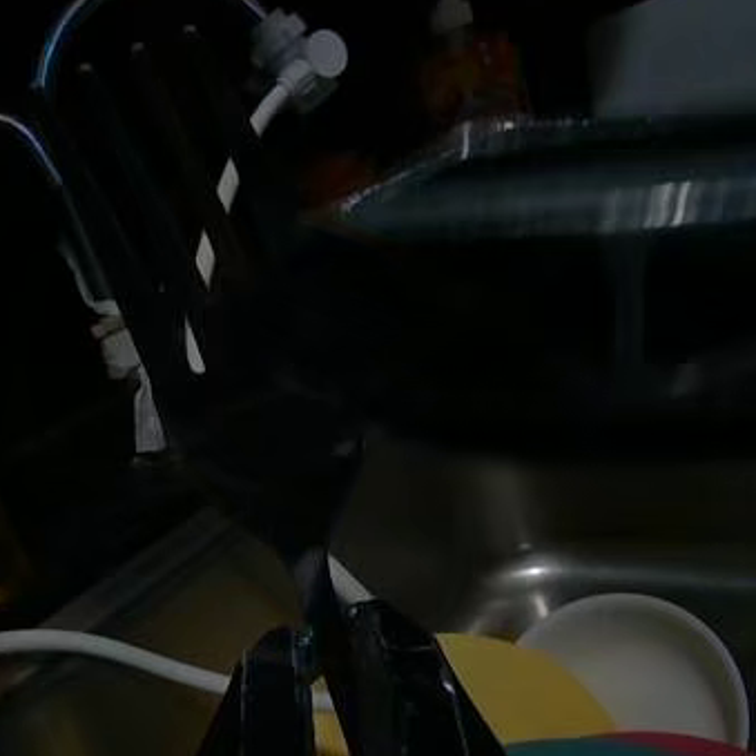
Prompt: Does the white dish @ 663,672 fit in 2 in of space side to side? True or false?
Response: False.

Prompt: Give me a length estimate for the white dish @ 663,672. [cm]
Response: 11.8 cm.

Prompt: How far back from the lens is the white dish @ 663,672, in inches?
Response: 20.5 in.

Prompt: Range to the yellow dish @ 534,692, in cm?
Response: 52.3 cm.

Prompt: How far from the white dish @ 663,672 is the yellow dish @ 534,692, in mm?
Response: 75 mm.

